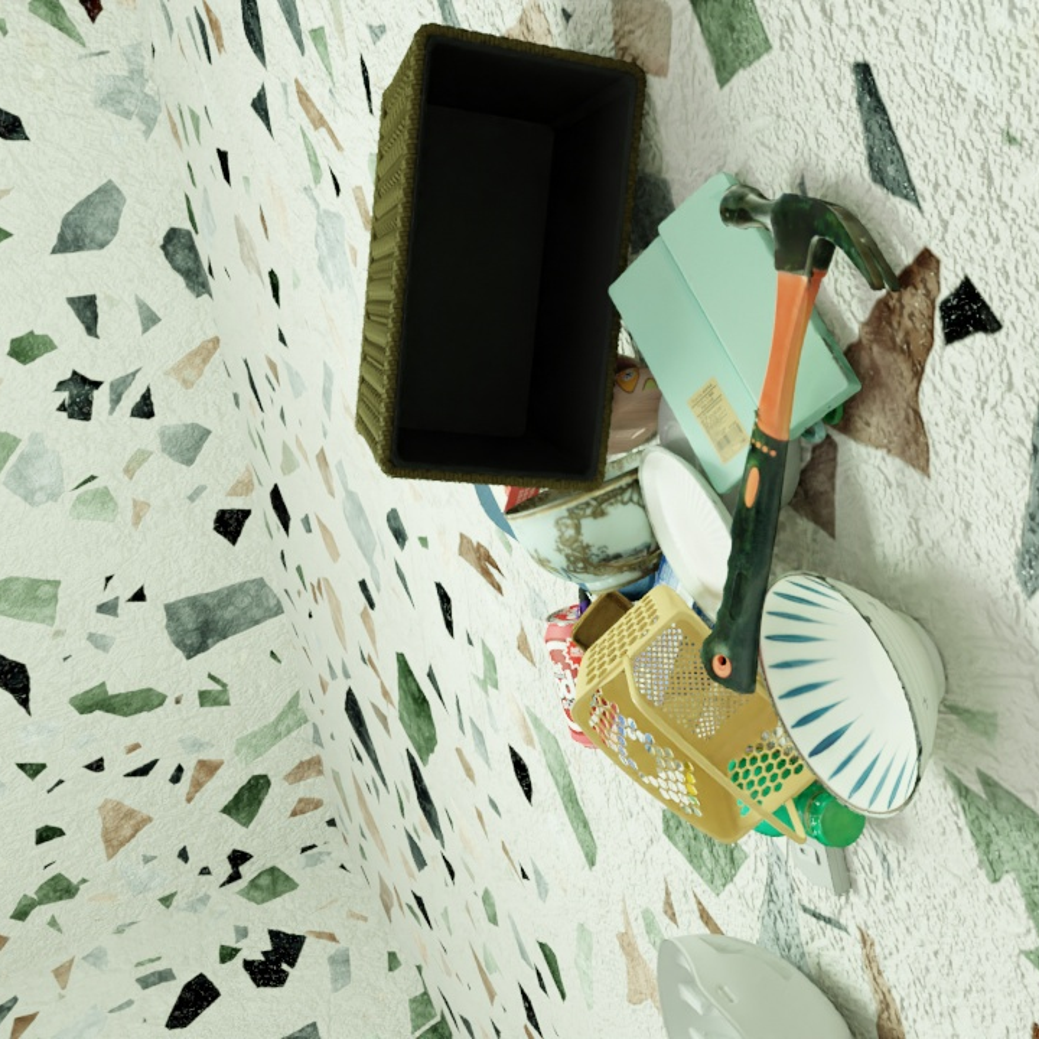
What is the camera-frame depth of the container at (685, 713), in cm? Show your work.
Edge pixels: (613, 623), (803, 840)
Physical size across the line of sight ≈ 21.9 cm
Apparent size = √((803 - 613)² + (840 - 623)²) = 288 px
Focal length ≈ 1320 px
Distance from the camera = focal length · physical size / apparent size = 1320 · 21.9 / 288 = 100.4 cm
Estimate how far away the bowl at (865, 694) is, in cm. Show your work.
Edge pixels: (852, 586), (852, 810)
Physical size across the line of sight ≈ 15.3 cm
Apparent size = 810 - 586 = 224 px
Distance from the camera = focal length · physical size / apparent size = 1320 · 15.3 / 224 = 90.2 cm
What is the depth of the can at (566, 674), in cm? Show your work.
Edge pixels: (587, 602), (584, 747)
Physical size across the line of sight ≈ 15.3 cm
Apparent size = √((587 - 584)² + (747 - 602)²) = 145 px
Distance from the camera = focal length · physical size / apparent size = 1320 · 15.3 / 145 = 139.3 cm
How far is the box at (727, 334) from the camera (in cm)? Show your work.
Edge pixels: (662, 222), (796, 438)
Physical size across the line of sight ≈ 17.8 cm
Apparent size = √((796 - 662)² + (438 - 222)²) = 254 px
Distance from the camera = focal length · physical size / apparent size = 1320 · 17.8 / 254 = 92.5 cm
